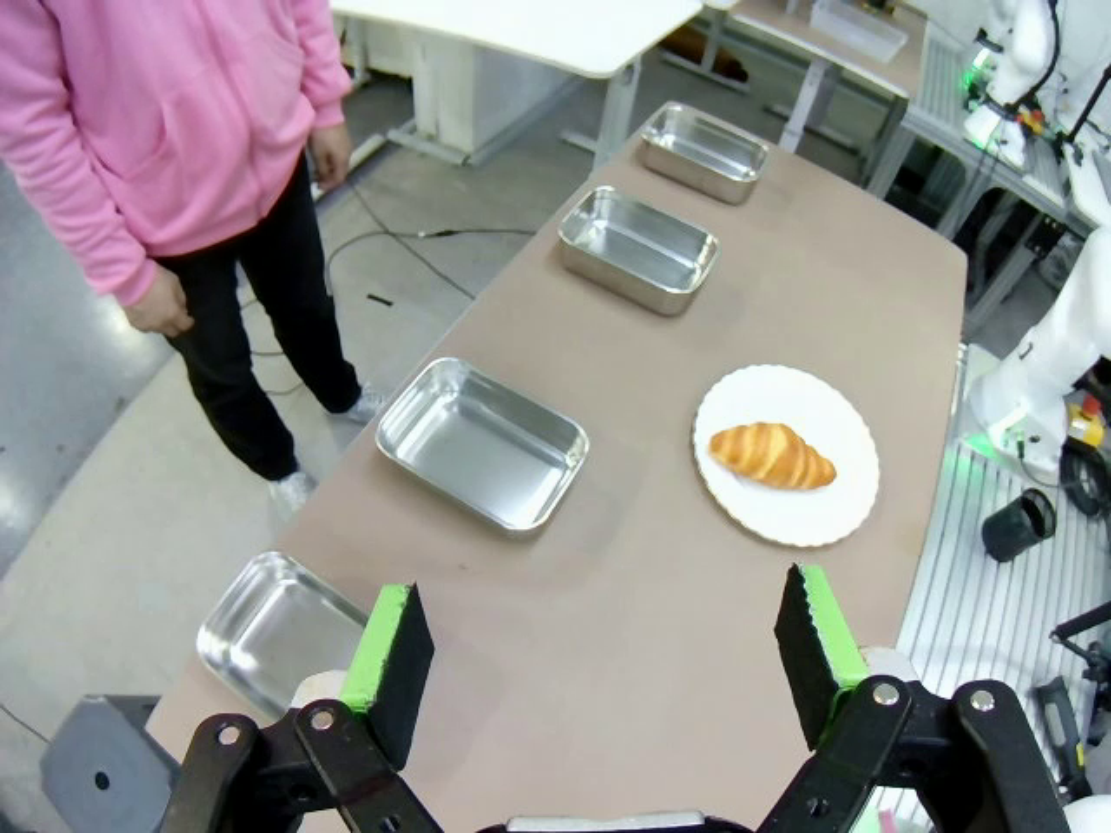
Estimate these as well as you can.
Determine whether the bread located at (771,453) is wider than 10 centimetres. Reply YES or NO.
NO

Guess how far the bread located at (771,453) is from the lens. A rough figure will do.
Along the camera's viewing axis, the bread located at (771,453) is 62 centimetres out.

